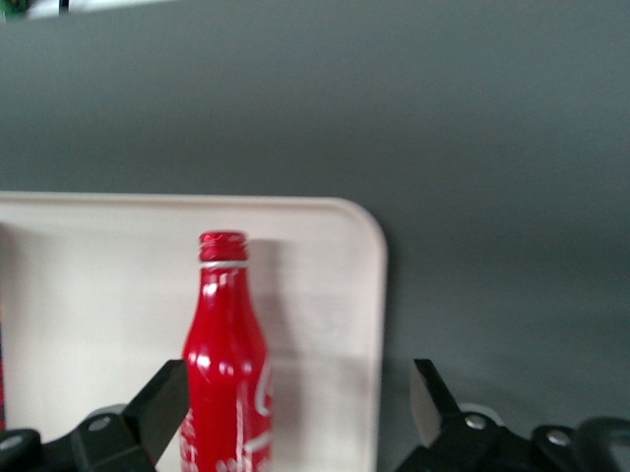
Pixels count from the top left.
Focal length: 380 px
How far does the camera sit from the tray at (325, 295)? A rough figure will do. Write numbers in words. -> Two hundred fifty-one millimetres.
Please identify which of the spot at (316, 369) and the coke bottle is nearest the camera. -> The coke bottle.
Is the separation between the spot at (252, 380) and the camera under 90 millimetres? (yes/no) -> No.
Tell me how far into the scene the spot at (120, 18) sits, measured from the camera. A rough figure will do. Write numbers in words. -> Three hundred eight millimetres.
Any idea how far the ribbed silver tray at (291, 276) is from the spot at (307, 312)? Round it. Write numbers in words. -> No ribbed silver tray in this image.
